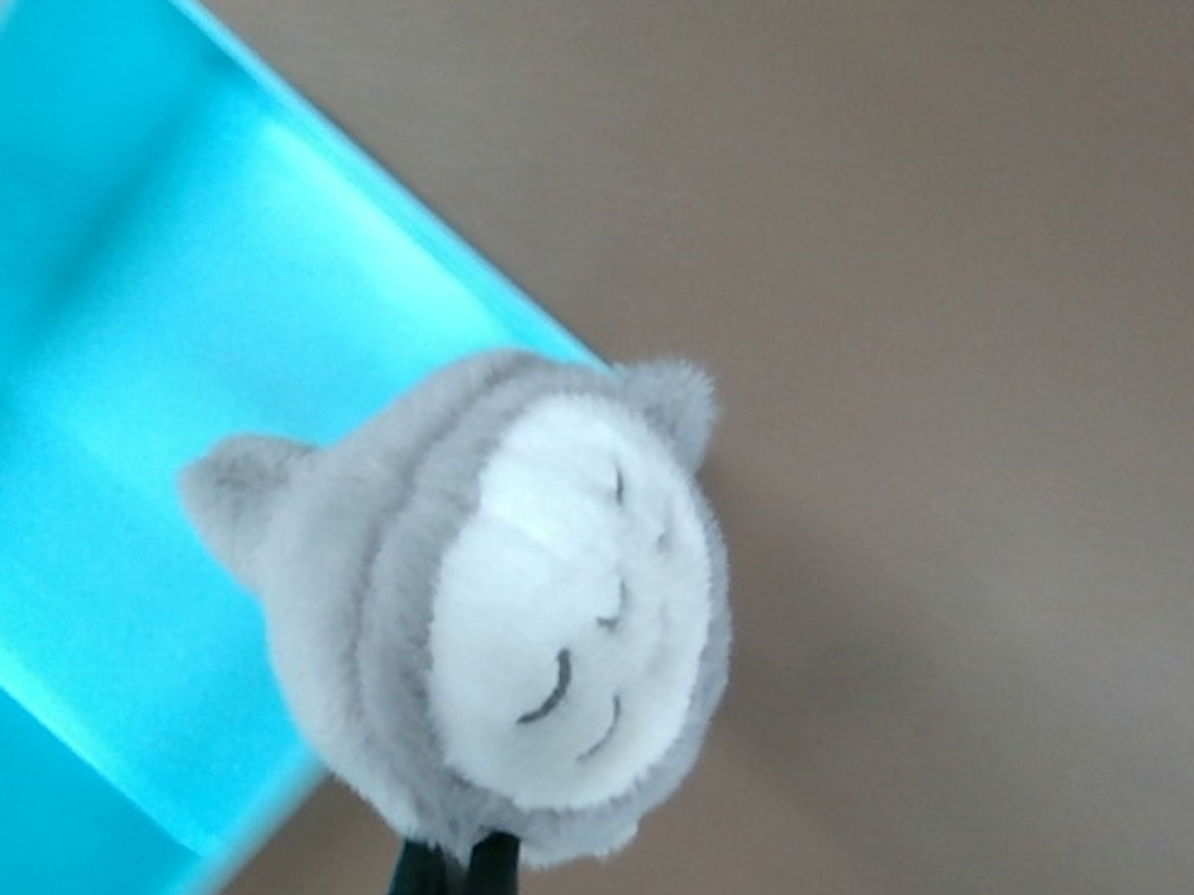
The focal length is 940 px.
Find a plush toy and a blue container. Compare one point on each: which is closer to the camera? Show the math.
Plush toy: pixel (488, 575), depth ≈ 12.9 cm
Blue container: pixel (116, 256), depth ≈ 40.9 cm
Compare the depths: 12.9 < 40.9
Answer: plush toy
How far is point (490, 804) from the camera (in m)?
0.139
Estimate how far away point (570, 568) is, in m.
0.131
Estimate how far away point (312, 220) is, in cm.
39.5
